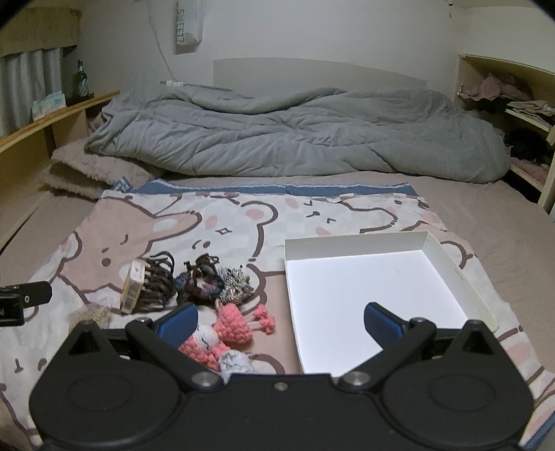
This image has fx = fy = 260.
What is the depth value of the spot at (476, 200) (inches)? 29.4 in
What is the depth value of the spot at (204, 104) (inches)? 37.6 in
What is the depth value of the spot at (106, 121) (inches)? 25.8 in
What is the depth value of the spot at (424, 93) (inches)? 39.4 in
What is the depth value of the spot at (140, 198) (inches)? 25.4 in
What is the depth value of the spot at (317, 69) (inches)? 43.3 in
